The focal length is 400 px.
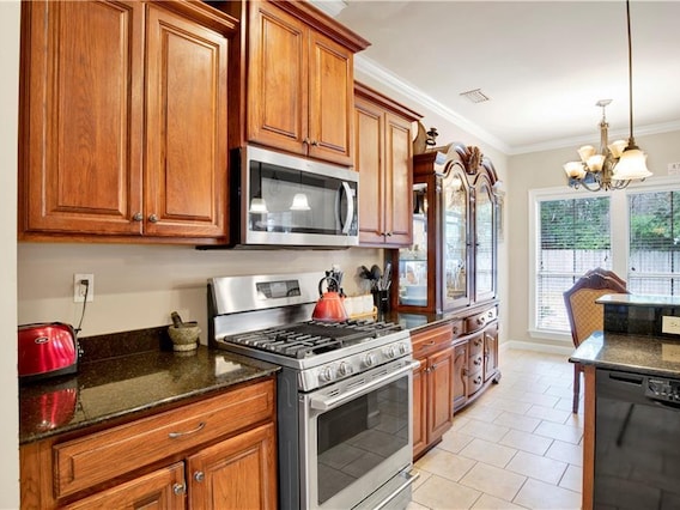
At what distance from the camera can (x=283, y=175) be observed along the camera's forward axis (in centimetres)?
197

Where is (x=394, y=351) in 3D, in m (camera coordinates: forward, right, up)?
(2.06, 0.28, -0.49)

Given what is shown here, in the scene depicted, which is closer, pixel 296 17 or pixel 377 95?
pixel 296 17

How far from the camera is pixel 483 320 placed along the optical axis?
3.63 m

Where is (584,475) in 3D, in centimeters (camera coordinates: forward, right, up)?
(174, 106, -95)

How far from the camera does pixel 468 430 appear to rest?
311cm

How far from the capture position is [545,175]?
5485 millimetres

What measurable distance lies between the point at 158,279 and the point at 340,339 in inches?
35.4

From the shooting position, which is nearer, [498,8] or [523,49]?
[498,8]

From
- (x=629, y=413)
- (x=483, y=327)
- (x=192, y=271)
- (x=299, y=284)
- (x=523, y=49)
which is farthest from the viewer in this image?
(x=483, y=327)

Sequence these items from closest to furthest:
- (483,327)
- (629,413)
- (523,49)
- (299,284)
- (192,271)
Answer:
(629,413) < (192,271) < (299,284) < (523,49) < (483,327)

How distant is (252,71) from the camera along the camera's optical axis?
72.9 inches

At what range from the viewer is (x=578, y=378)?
344 centimetres

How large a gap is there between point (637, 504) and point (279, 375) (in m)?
1.56

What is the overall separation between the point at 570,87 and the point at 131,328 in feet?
13.2

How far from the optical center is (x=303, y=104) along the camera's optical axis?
6.81 feet

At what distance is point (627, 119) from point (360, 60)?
3377 mm

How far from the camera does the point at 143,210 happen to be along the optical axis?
5.12 feet

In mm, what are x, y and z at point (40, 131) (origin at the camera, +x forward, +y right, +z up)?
(1314, -974, 402)

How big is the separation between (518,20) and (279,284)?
2273 millimetres

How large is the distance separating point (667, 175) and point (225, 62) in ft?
16.8

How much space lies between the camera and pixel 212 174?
1.78m
